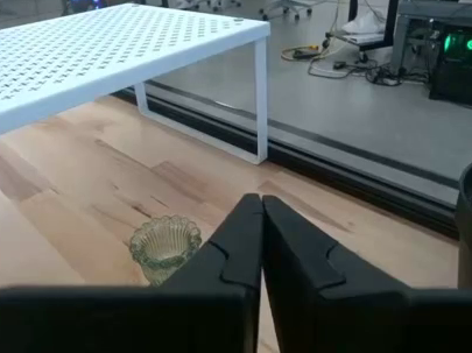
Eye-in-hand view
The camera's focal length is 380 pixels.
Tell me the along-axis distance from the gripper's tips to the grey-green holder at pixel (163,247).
8.5 cm
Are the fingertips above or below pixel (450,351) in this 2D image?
Above
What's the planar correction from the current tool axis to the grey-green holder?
Left 4.6 cm, down 7.5 cm
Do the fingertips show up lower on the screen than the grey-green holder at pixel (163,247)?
No
